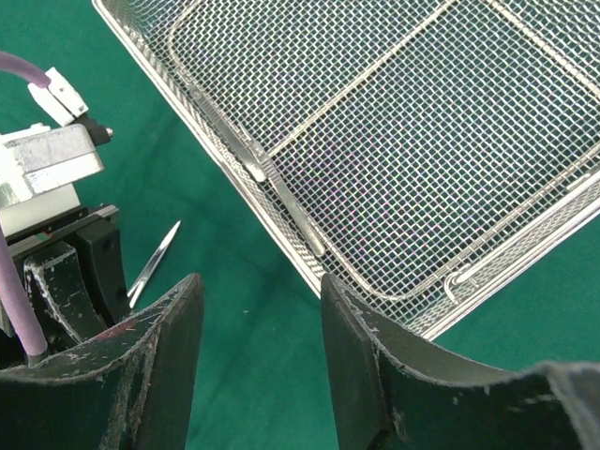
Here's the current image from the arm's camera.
<question>How far does point 278,188 lie from the point of view of this shot? Roughly is fine. Say it as you would aloud.</question>
<answer>thirty-two centimetres</answer>
<question>Estimate how far from the lens point 168,142 is. Roughly is fine. Say it as you would aloud.</question>
<answer>thirty-four centimetres</answer>
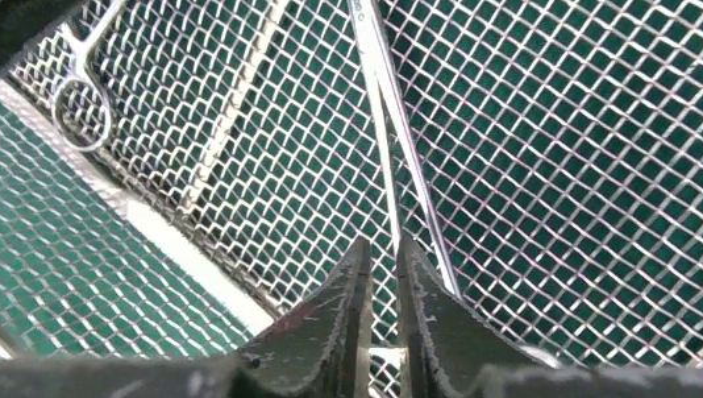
<question>How far does point 265,290 lie from the point of view of this shot? Roughly is fine. Say it as you would aloud.</question>
<answer>twenty centimetres</answer>
<question>Estimate how far from the lens point 687,253 is. Roughly is fine. Say it as you would aloud.</question>
<answer>thirteen centimetres</answer>
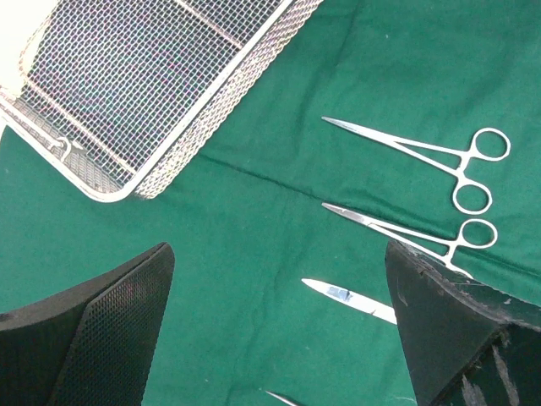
<question>How far does point 77,337 lie from the point of view of this shot? Roughly is fine. Say it as you would aloud.</question>
<answer>eight centimetres</answer>
<question>Estimate how far from the lens point 237,41 is. Roughly is fine. Say it as you would aloud.</question>
<answer>thirty-four centimetres</answer>
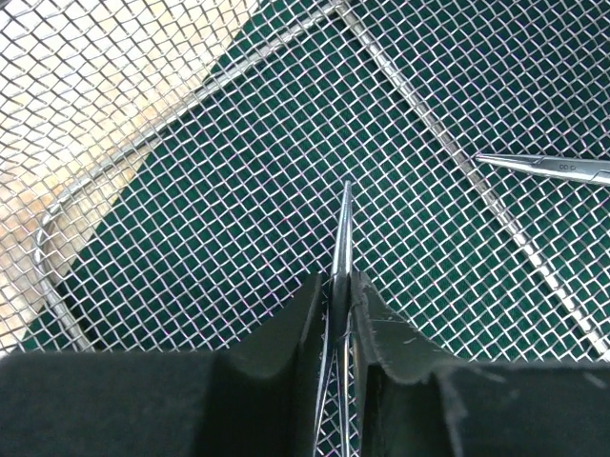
<question>How far does point 148,150 lie from the point of view of this shot? Roughly is fine. Say it as you would aloud.</question>
<answer>sixteen centimetres</answer>
<question>Estimate how far from the lens point 272,261 is. Roughly is fine. Say it as you would aloud.</question>
<answer>sixteen centimetres</answer>
